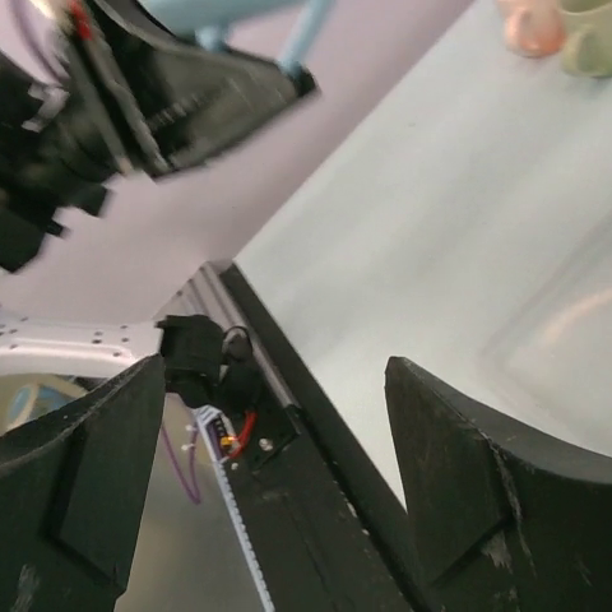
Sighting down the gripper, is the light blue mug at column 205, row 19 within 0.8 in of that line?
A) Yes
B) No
B) No
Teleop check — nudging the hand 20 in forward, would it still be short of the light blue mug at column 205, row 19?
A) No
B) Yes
A) No
